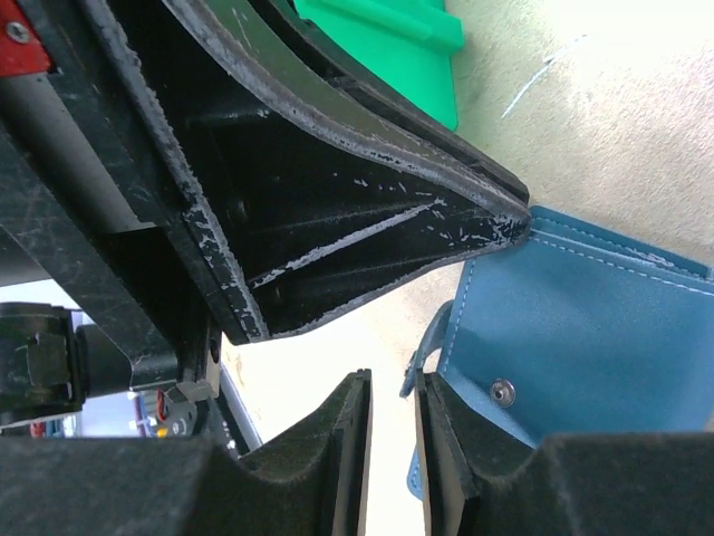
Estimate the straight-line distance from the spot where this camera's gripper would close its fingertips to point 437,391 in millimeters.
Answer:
32

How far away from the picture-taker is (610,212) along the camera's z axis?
5.53 inches

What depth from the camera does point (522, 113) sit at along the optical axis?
164 mm

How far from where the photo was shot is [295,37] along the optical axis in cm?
10.1

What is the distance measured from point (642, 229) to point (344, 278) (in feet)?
0.286

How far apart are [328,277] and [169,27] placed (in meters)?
0.071

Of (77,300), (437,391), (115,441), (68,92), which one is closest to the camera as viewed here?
(115,441)

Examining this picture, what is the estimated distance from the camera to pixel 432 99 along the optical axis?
0.175 meters

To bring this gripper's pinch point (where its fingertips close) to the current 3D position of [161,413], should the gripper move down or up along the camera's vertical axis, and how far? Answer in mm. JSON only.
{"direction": "down", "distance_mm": 102}

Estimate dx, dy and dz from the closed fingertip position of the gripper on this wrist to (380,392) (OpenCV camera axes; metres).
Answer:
(0.000, 0.031, 0.082)

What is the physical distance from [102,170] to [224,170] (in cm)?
2.7

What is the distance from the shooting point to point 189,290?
11.5cm

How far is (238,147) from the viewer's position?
0.326 feet

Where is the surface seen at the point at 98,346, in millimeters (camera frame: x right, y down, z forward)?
(-211, 65, 414)

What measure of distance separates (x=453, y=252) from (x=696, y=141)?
72mm

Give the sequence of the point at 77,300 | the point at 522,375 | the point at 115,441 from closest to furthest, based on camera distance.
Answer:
the point at 115,441 → the point at 77,300 → the point at 522,375

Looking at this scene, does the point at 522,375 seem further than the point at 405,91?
No

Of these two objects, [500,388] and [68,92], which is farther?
[500,388]

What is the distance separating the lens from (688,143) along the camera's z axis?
0.404 ft

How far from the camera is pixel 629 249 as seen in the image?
0.127m

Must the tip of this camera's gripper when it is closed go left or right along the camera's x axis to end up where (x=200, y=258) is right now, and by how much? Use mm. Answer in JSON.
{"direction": "left", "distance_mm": 43}

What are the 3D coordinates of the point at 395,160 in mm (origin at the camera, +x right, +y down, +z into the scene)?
(8, -23, 104)

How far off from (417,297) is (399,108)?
0.353ft

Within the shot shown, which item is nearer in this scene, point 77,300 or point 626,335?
point 77,300

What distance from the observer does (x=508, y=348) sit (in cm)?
14.8

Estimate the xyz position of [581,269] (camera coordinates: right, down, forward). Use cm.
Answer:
(6.3, 0.0, 13.0)

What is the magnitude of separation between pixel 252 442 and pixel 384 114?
0.288 metres
